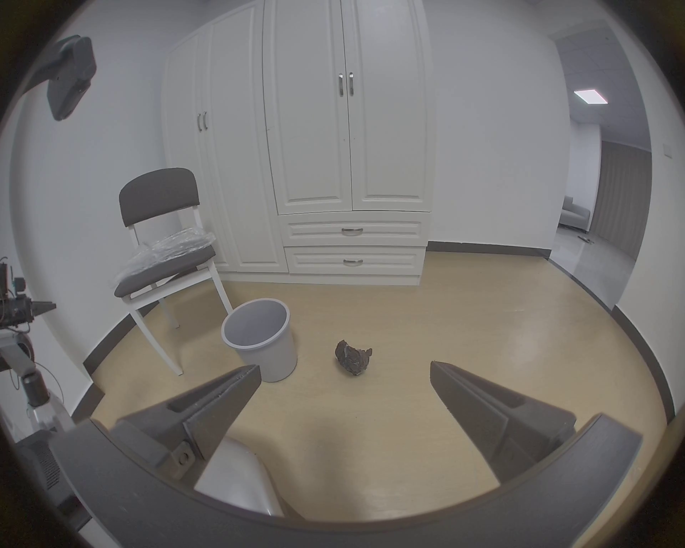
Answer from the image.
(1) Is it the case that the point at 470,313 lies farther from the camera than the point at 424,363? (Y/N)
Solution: Y
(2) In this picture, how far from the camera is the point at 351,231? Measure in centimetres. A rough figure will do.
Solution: about 93 cm
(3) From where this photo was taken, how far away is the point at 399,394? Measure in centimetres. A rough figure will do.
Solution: about 53 cm
